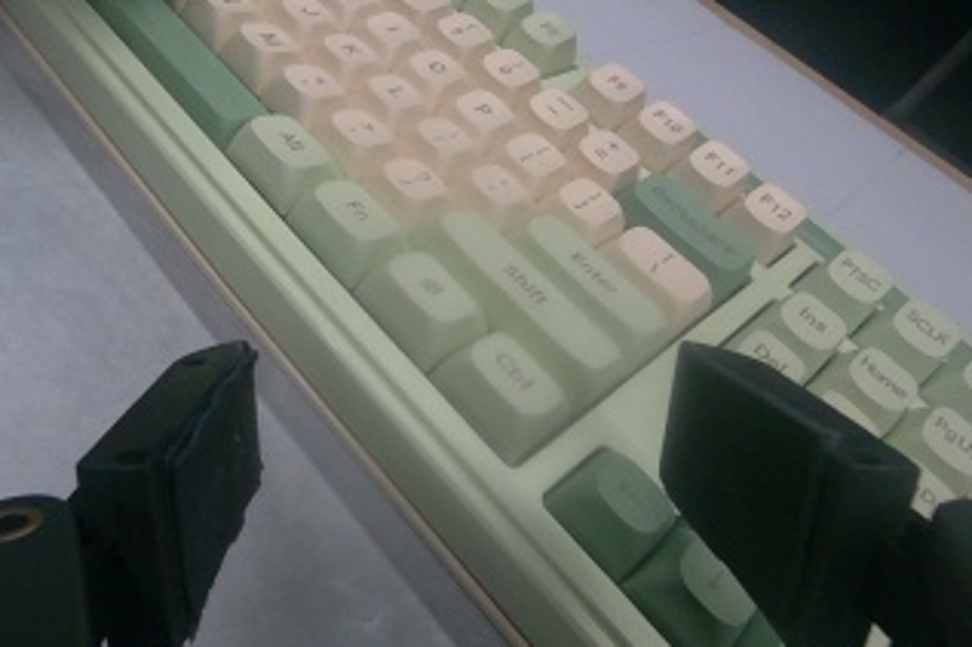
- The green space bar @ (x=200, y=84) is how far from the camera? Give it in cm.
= 14.8
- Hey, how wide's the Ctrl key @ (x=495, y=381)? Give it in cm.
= 2.1
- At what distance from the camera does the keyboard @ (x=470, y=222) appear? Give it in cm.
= 14.2
